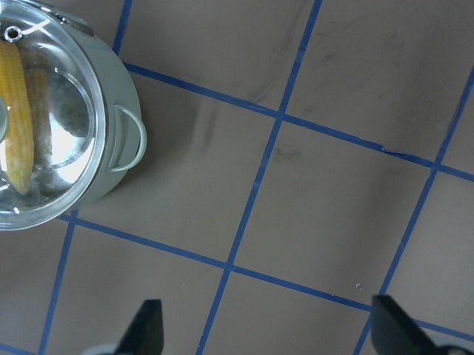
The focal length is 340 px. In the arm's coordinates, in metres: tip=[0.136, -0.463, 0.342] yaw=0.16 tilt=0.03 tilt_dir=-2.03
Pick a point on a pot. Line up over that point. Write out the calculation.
Pot: at (72, 133)
Going straight down, the gripper lands at: (251, 189)
Gap right in the image ≈ -0.226 m
Gap up in the image ≈ 0.086 m
Image right, in the arm's axes = (cos(yaw), sin(yaw)) = (cos(0.16), sin(0.16)) = (0.987, 0.159)
Image up, in the arm's axes = (-sin(yaw), cos(yaw)) = (-0.159, 0.987)
Move = gap right × image right + gap up × image up = -0.226 × (0.987, 0.159) + 0.086 × (-0.159, 0.987) = (-0.237, 0.049) m
New position = tip + move = (0.136, -0.463) + (-0.237, 0.049) = (-0.101, -0.414) m
Length of the move = √((-0.237)² + 0.049²) = 0.242 m
Lined up already (within 0.02 m)? 0.242 ≥ 0.02, so no
